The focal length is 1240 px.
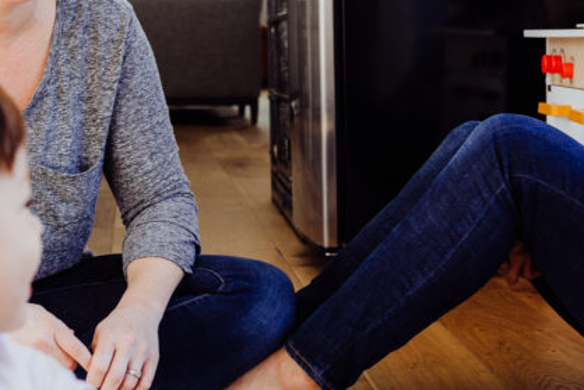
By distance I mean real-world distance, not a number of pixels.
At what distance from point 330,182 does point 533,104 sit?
473 millimetres

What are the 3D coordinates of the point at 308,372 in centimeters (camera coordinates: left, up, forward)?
(-2, -23, 162)

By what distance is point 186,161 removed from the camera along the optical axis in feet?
15.1

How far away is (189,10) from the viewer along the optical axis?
600 cm

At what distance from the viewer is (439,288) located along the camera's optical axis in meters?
1.53

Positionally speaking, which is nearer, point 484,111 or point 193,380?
point 193,380

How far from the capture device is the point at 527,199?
148cm

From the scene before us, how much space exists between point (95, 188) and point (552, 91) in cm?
119

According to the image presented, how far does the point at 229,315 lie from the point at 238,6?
181 inches

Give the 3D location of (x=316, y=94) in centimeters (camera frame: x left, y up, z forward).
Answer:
(-5, 21, 262)

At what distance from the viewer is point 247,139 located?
5.47 metres

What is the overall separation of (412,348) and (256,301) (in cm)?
50

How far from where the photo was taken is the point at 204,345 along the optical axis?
159 cm

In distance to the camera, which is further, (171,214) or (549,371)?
(549,371)

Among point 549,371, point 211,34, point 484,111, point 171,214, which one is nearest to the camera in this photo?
point 171,214

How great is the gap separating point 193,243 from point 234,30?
4.56m

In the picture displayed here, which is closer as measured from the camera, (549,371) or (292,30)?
(549,371)

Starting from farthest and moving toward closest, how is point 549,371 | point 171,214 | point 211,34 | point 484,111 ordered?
point 211,34
point 484,111
point 549,371
point 171,214

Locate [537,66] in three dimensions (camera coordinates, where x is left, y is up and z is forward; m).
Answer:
(-0.53, 0.28, 2.63)

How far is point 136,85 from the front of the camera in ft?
5.10

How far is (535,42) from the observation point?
8.57 ft

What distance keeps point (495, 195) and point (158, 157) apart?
42 cm

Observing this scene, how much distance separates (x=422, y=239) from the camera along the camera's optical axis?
153cm
